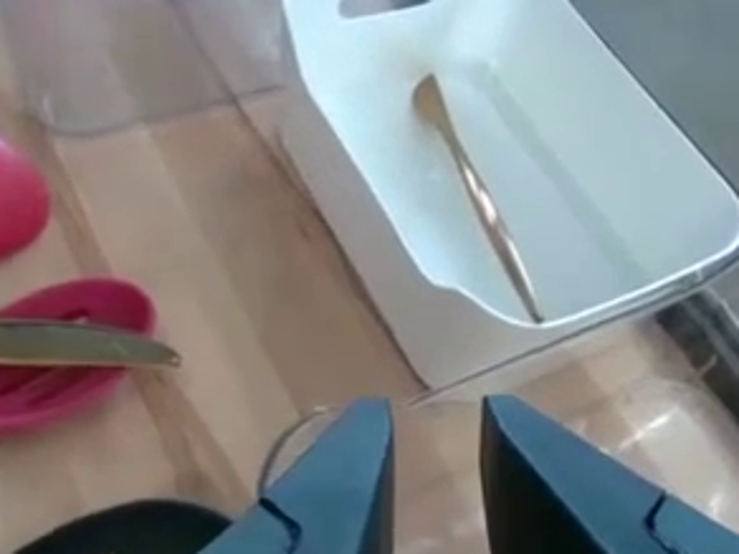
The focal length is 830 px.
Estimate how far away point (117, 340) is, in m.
0.313
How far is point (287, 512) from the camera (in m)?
0.073
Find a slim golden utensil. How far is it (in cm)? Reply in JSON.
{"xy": [423, 97], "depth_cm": 43.8}
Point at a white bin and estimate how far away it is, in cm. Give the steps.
Position in the image: (621, 211)
Edge pixels: (330, 222), (612, 58)
Span in pixels = sqrt((612 - 330)^2 + (222 - 58)^2) = 326 px
Actual span ≈ 15.1 cm
Depth = focal length * actual span / span in pixels = 830 * 15.1 / 326 = 38.4 cm
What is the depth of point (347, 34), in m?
0.399
